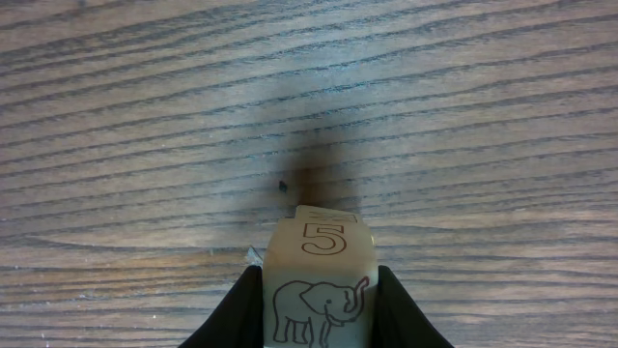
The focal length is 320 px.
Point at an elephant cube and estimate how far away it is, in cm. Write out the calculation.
Location: (321, 265)
Edge pixels: (263, 276), (377, 276)
Size in the image = 377 − 263 = 114 px
Physical size ≈ 3.1 cm
Distance from the camera = focal length × physical size / size in the image = 320 × 3.1 / 114 = 8.7 cm
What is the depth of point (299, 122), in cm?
14.1
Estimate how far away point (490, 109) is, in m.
0.141
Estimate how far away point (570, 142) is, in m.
0.143
